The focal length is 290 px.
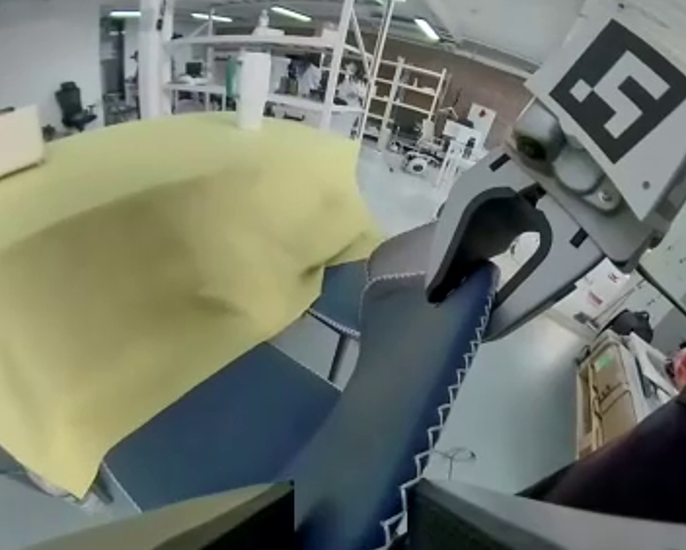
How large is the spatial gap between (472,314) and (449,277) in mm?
43

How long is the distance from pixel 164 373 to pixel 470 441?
115.0 centimetres

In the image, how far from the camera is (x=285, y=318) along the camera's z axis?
2.296 ft

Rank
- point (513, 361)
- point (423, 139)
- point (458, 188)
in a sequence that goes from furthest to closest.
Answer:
1. point (423, 139)
2. point (513, 361)
3. point (458, 188)

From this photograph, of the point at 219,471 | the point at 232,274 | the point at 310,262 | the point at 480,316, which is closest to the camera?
the point at 480,316

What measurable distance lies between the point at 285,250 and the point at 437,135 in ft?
21.145

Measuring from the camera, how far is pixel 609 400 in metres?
0.982

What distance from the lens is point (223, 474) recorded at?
0.386 metres

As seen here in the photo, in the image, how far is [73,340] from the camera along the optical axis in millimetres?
358

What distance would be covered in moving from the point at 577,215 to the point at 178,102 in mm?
3669

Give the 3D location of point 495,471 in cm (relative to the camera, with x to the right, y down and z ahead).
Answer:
(62.8, 76.5, 93.3)

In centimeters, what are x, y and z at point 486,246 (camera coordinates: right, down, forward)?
(10.9, -2.4, 21.6)

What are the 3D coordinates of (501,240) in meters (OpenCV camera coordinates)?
(0.127, -0.031, 0.224)

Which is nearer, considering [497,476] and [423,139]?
[497,476]

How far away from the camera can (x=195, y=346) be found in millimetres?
534

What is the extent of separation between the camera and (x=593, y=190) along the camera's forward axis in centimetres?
13.0

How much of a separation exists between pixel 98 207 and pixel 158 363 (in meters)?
0.289

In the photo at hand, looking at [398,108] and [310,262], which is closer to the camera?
[310,262]

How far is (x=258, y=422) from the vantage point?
479 millimetres

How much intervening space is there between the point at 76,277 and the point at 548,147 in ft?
1.801

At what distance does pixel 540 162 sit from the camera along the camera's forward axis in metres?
0.152

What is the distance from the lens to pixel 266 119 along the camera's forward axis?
1.069 m

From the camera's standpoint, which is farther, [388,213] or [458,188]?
[388,213]
